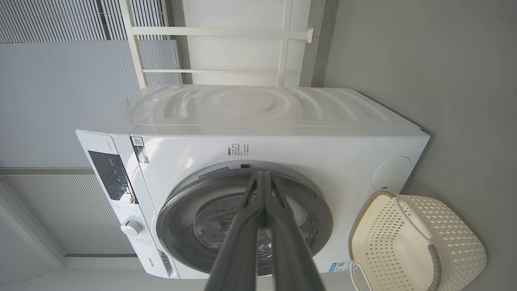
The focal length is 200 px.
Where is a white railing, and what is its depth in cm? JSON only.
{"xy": [284, 34], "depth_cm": 99.2}
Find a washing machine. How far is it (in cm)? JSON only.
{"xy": [178, 146], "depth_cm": 40.8}
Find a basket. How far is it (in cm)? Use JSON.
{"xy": [417, 249], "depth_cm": 51.1}
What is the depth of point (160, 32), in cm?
92.5
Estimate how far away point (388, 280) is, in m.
0.50
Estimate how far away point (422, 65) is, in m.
0.47
